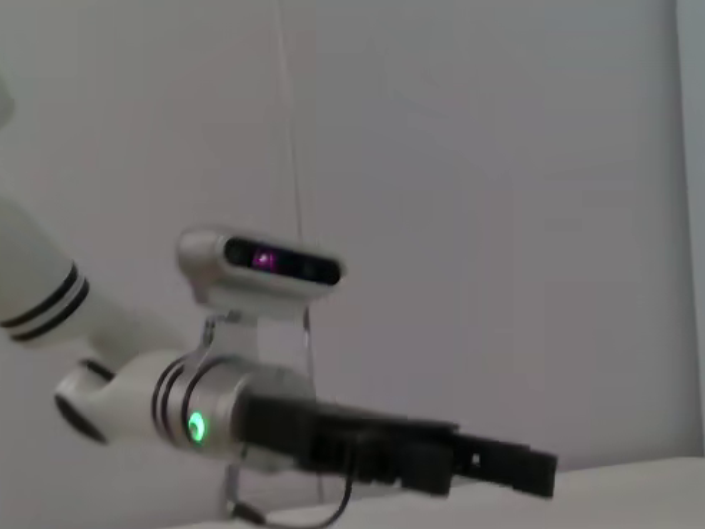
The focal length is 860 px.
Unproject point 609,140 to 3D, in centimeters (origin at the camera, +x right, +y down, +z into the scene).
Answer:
(23.8, -11.4, 79.7)

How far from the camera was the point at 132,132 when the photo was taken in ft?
2.331

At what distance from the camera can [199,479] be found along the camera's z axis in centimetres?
74.0

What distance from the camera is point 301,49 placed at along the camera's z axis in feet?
2.400

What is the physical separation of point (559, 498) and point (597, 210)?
0.864 feet

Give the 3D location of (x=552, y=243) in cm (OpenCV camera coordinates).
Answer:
(18.4, -1.9, 79.2)

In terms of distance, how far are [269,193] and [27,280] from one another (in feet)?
0.893

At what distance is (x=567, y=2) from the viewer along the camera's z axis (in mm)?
776

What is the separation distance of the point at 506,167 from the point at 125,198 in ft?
1.089

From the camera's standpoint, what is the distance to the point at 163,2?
710 millimetres

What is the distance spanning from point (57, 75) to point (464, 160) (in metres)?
0.345

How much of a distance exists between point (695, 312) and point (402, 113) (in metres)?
0.353

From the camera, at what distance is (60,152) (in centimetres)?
70.2

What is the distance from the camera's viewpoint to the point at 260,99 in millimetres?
727

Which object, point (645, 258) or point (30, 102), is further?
point (645, 258)

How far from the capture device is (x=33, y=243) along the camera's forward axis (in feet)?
1.646

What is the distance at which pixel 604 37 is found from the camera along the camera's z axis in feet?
2.583

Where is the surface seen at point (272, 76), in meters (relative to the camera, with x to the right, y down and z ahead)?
(-0.067, -0.158, 0.728)

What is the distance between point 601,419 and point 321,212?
33.6cm
